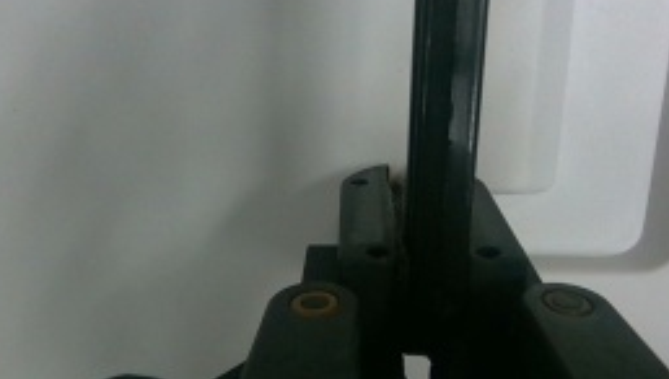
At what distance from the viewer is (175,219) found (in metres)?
0.11

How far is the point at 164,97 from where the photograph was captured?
0.357 ft

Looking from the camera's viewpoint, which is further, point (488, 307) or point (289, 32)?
point (289, 32)

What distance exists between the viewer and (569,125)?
110mm

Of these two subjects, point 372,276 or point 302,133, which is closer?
point 372,276

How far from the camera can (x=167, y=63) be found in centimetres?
10.7

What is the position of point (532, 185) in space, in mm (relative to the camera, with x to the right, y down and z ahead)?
(40, -1, 113)

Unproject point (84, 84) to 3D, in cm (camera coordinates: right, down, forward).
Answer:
(-4.7, -2.0, 10.8)

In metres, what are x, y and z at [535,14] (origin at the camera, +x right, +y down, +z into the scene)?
(0.038, -0.033, 0.105)

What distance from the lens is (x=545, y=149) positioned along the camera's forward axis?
11.1cm

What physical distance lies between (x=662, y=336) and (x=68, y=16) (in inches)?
5.37

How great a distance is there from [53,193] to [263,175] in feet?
0.14

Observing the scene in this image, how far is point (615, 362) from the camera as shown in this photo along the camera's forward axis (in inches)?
2.41

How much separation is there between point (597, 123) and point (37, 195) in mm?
112

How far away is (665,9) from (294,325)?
93 mm

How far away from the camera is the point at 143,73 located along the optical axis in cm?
10.8

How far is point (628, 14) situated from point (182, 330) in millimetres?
110

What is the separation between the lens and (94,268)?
0.383 ft

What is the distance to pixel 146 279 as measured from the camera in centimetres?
11.7
